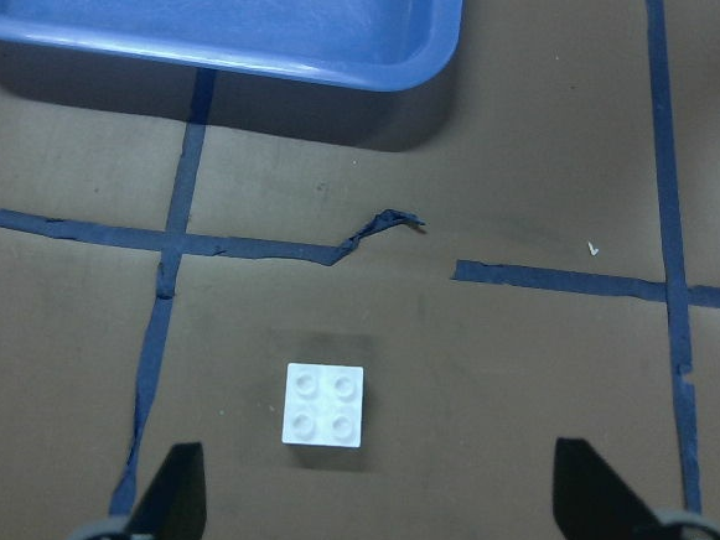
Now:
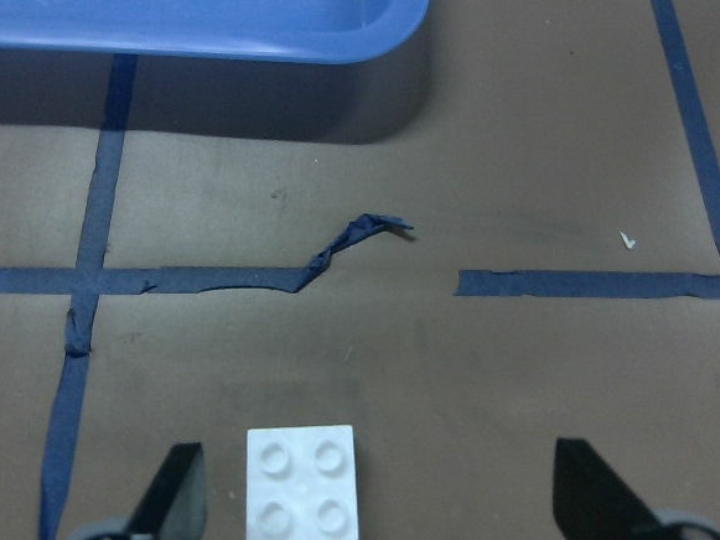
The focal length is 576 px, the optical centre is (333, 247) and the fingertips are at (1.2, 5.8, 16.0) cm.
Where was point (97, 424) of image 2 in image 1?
[177, 349]
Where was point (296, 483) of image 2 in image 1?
[319, 403]
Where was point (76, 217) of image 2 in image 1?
[166, 191]
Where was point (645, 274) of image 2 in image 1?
[601, 276]
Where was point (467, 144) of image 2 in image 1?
[476, 158]
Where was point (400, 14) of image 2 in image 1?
[434, 53]
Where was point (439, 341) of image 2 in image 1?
[435, 312]
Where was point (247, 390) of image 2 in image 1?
[288, 335]
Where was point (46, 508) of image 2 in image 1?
[139, 404]
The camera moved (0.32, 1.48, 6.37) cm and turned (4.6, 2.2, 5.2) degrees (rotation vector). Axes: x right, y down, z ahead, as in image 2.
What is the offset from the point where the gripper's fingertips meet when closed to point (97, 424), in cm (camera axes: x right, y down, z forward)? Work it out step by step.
In image 1: (177, 349)
Lens distortion: small
With the camera's turn undone = (177, 349) rotated by (-4.6, -2.2, -5.2) degrees = (162, 414)
Disparity in x = 162 − 97 = 65 px
Pixels from centre = 162 − 333 = -171 px
Depth = (focal length × move right − pixels from centre × move ahead) ÷ disparity = (576 × 0.32 − (-171) × 6.37) ÷ 65 = (184.32 − (-1089.27)) ÷ 65 = 1273.59 ÷ 65 = 19.6 cm
Right of the camera = (x − centre x) × depth ÷ focal length = (97 − 333) × 19.6 ÷ 576 = -8.0 cm
Down from the camera = (y − centre y) × depth ÷ focal length = (424 − 247) × 19.6 ÷ 576 = 6.0 cm
From the fingertips = (right, down, depth) − fingertips = (-8.0, 6.0, 19.6) − (1.2, 5.8, 16.0) = (-9.2, 0.2, 3.6) cm
Between the fingers? no
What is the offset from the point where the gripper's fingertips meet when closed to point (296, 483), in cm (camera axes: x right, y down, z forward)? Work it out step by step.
In image 1: (319, 403)
Lens distortion: small
With the camera's turn undone = (319, 403) rotated by (-4.6, -2.2, -5.2) degrees = (313, 456)
Disparity in y = 456 − 483 = -27 px
Pixels from centre = 456 − 247 = 209 px
Depth = (focal length × move down − pixels from centre × move ahead) ÷ disparity = (576 × 1.48 − 209 × 6.37) ÷ (-27) = (852.48 − 1331.33) ÷ (-27) = -478.85 ÷ (-27) = 17.7 cm
Right of the camera = (x − centre x) × depth ÷ focal length = (296 − 333) × 17.7 ÷ 576 = -1.1 cm
Down from the camera = (y − centre y) × depth ÷ focal length = (483 − 247) × 17.7 ÷ 576 = 7.3 cm
From the fingertips = (right, down, depth) − fingertips = (-1.1, 7.3, 17.7) − (1.2, 5.8, 16.0) = (-2.3, 1.5, 1.7) cm
Between the fingers? no
